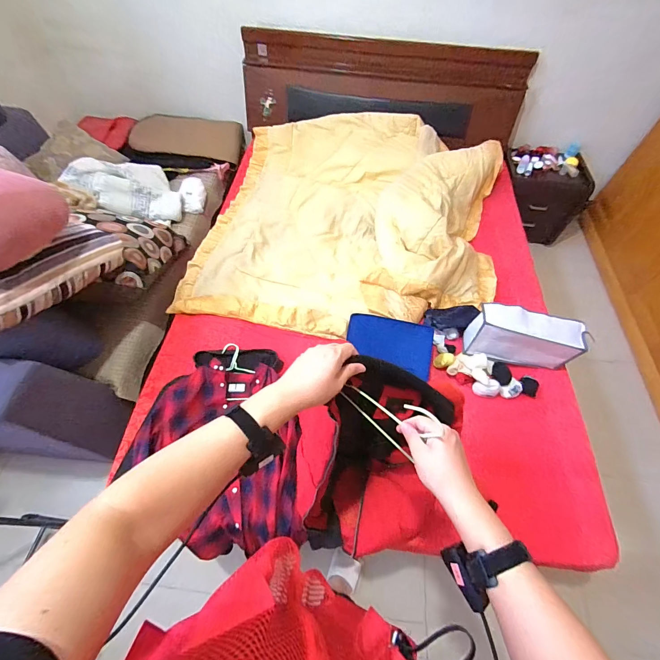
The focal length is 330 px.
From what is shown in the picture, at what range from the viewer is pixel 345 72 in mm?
1956

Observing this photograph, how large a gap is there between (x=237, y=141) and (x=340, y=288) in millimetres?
1753

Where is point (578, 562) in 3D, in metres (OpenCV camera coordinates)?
(0.733, 0.687, 0.969)

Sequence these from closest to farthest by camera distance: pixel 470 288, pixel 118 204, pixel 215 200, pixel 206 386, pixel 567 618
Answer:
pixel 567 618 → pixel 206 386 → pixel 470 288 → pixel 118 204 → pixel 215 200

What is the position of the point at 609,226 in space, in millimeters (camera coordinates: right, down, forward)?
(1784, -660, 2098)

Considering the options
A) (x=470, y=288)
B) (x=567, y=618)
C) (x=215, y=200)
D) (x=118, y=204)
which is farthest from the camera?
(x=215, y=200)

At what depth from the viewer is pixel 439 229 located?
1367 millimetres

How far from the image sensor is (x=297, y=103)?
2043 millimetres

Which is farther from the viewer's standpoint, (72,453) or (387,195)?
(72,453)

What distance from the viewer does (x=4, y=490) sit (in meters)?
1.440

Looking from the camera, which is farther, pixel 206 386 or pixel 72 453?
pixel 72 453

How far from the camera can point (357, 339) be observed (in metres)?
1.172

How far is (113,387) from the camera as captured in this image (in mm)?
1234

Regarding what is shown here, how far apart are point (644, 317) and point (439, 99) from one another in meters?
1.711

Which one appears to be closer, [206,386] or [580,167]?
[206,386]

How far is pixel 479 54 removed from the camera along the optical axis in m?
1.753

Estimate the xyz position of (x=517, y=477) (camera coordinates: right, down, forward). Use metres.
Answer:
(0.622, 0.488, 1.086)

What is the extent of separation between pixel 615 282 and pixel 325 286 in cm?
187.7

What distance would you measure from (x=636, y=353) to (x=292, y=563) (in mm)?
2272

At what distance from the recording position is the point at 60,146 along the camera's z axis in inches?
66.05

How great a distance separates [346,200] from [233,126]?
4.591 ft

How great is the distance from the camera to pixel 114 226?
124.3 cm

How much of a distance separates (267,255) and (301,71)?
1295 millimetres
